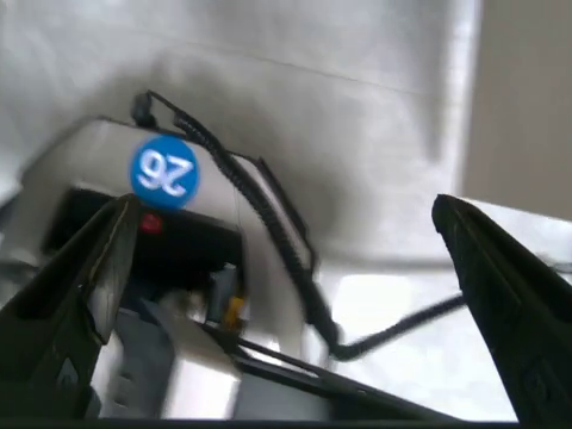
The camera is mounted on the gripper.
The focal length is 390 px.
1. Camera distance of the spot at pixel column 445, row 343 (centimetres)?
75.2
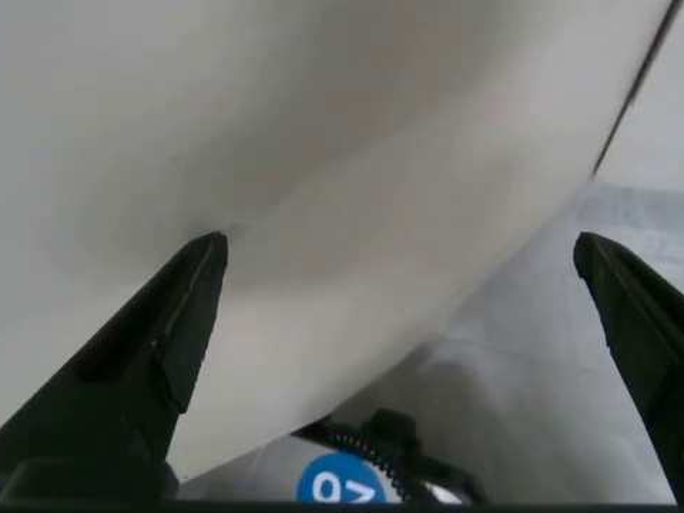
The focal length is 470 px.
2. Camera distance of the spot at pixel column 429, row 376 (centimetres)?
67.8
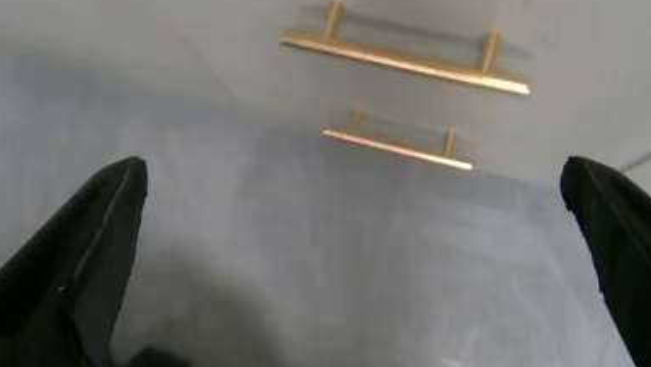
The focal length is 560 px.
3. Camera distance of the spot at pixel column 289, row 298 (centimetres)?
72.2
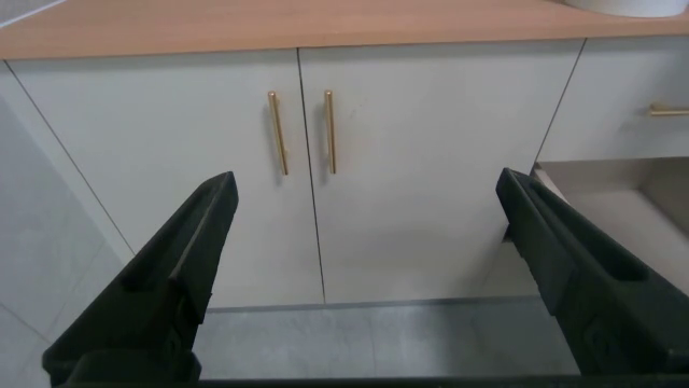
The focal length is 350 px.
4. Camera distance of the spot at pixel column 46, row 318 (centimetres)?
56.7
